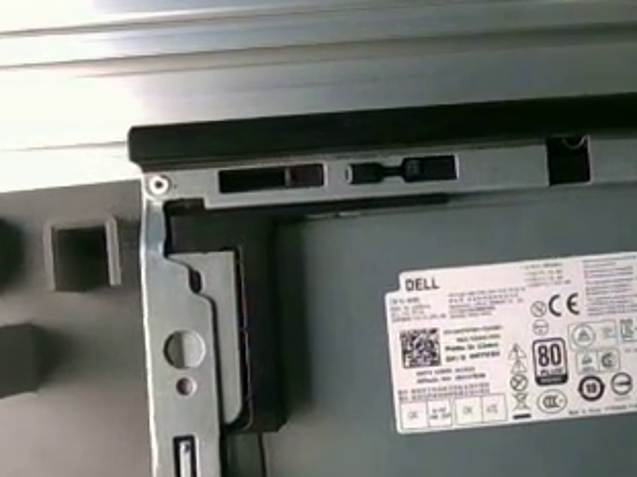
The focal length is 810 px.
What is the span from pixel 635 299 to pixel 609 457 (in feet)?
0.14

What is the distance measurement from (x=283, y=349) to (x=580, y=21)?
24.2 cm

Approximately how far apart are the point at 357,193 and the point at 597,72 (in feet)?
0.69

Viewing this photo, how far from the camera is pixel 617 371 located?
20.9 centimetres

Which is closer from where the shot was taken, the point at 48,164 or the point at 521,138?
the point at 521,138

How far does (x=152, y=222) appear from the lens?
20.8 centimetres

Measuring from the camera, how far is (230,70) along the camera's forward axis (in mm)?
382

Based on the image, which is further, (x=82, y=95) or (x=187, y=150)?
(x=82, y=95)

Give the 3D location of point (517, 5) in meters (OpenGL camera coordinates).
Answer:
(0.092, 0.108, -0.373)

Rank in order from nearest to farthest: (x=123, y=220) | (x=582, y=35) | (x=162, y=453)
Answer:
(x=162, y=453)
(x=123, y=220)
(x=582, y=35)

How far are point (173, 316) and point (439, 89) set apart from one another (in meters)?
0.21

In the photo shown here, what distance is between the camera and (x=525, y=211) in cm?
21.3

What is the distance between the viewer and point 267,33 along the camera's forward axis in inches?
15.04

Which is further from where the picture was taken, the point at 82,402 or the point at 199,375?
the point at 82,402

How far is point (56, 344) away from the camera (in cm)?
37.4

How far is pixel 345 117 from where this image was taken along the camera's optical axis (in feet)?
0.69

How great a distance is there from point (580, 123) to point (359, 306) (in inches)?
2.91

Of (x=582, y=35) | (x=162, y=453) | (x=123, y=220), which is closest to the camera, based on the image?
(x=162, y=453)

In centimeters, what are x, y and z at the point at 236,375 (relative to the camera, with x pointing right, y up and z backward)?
(-2.0, -3.4, -20.2)

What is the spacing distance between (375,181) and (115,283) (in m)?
0.17

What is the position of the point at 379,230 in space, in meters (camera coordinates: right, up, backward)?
(0.016, 0.002, -0.215)

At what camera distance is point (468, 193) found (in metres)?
0.21

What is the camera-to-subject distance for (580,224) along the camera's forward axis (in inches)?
8.33
